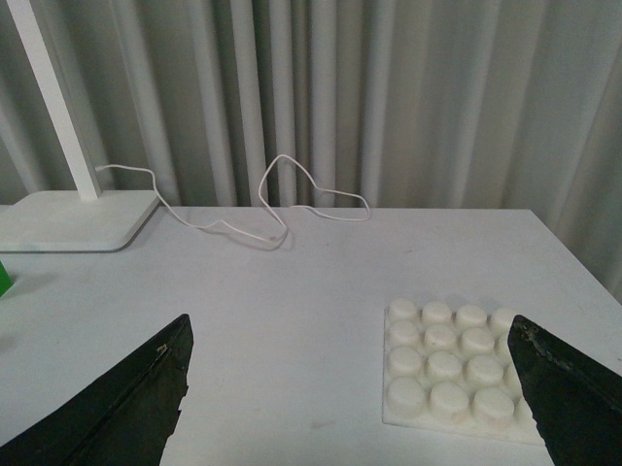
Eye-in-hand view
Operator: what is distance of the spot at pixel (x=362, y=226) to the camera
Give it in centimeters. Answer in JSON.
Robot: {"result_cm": 55}
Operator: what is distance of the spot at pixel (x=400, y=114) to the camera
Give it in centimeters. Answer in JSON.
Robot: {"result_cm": 57}
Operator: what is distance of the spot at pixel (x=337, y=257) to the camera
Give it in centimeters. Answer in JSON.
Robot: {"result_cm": 48}
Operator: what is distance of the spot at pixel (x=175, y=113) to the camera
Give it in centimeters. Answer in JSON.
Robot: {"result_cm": 59}
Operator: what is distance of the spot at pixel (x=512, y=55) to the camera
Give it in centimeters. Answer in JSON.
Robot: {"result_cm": 53}
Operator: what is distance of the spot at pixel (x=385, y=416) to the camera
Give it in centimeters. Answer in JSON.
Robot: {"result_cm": 30}
